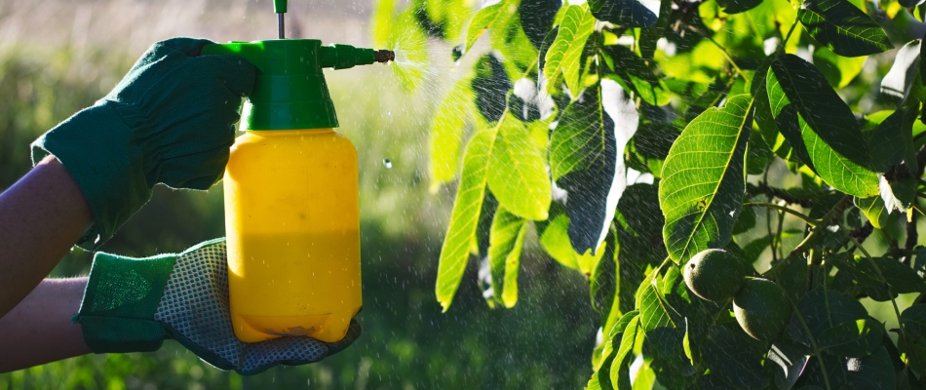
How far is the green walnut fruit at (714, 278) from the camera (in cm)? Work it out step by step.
Edge pixels: (682, 275), (746, 275)
Actual size ≈ 4.7 cm
Size in the image = 746 - 682 = 64 px
Focal length ≈ 3300 px
Distance from the camera = focal length * actual size / size in the image = 3300 * 4.7 / 64 = 242.3 cm
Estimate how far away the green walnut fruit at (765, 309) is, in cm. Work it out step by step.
Edge pixels: (762, 278), (762, 341)
Actual size ≈ 4.8 cm
Size in the image = 341 - 278 = 63 px
Distance from the camera = focal length * actual size / size in the image = 3300 * 4.8 / 63 = 251.4 cm
